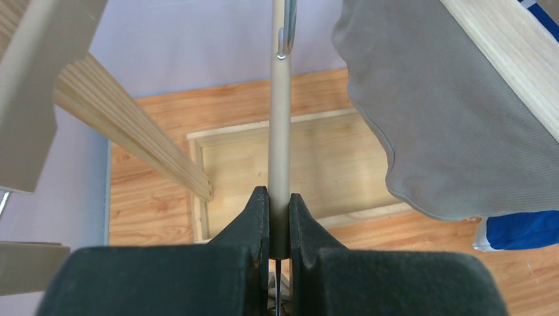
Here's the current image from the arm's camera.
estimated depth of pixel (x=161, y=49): 0.560 m.
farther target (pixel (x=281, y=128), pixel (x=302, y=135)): Pixel (x=302, y=135).
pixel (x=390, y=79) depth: 0.308 m.
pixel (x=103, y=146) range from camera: 0.636 m.
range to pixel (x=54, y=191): 0.471 m.
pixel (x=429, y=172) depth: 0.289 m.
